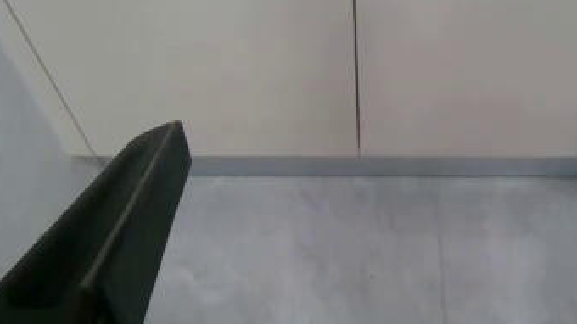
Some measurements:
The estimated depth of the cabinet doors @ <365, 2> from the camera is 0.65 m.
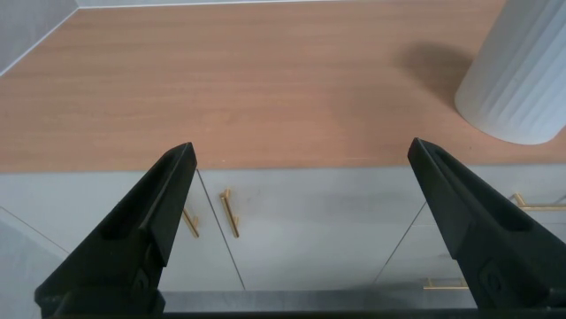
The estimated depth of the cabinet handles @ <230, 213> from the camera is 0.52 m.
